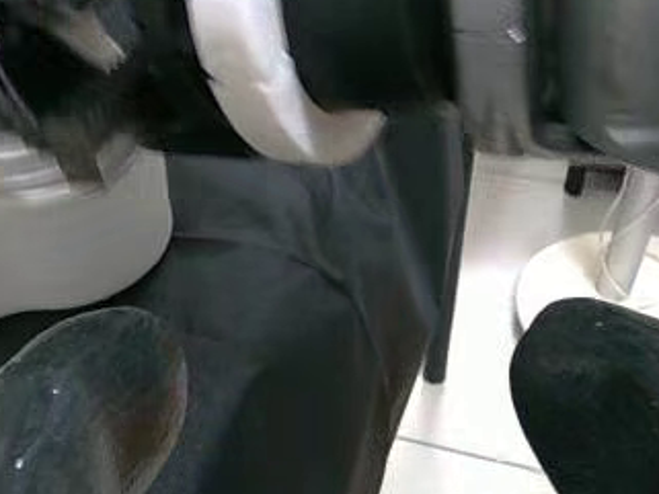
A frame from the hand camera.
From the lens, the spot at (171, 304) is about 19.7 centimeters away.
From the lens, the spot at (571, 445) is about 8.7 centimeters away.
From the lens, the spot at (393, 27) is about 10.8 centimeters away.
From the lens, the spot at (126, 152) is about 14.3 centimeters away.
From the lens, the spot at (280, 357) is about 18.8 centimeters away.
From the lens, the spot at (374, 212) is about 24.2 centimeters away.
